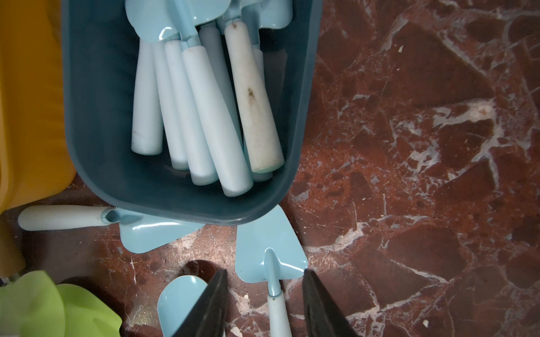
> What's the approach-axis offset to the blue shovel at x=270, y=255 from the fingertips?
7.6 cm
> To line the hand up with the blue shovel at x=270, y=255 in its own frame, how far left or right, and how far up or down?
right 0.5 cm, down 7.5 cm
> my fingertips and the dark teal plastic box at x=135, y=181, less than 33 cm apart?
yes
